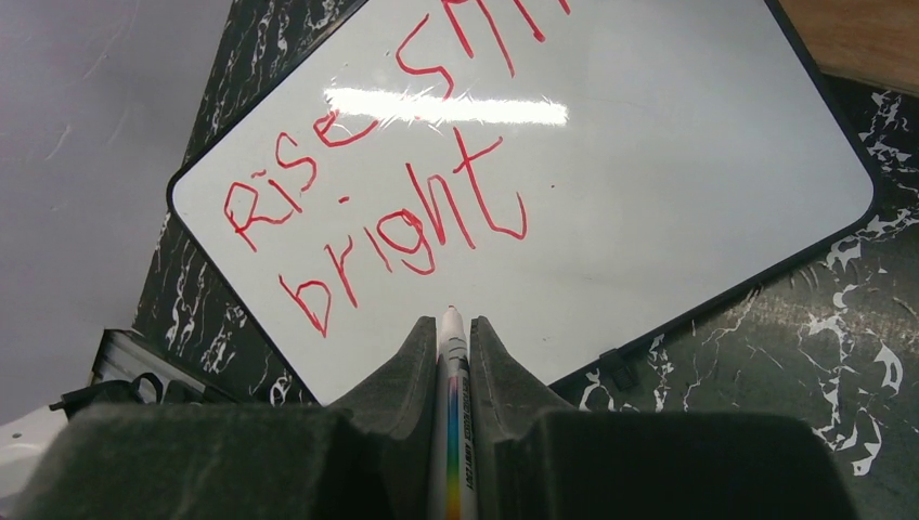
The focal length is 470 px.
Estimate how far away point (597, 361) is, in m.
0.334
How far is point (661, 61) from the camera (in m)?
0.279
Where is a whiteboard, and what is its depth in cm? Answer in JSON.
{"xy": [646, 165], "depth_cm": 29.5}
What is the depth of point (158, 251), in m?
0.739
